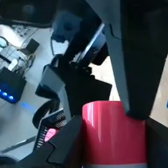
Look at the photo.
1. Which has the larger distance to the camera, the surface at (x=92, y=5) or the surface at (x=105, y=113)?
surface at (x=92, y=5)
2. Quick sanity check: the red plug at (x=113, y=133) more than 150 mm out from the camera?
no
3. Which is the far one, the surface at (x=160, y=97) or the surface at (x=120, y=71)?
surface at (x=160, y=97)
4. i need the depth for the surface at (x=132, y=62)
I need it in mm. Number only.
91
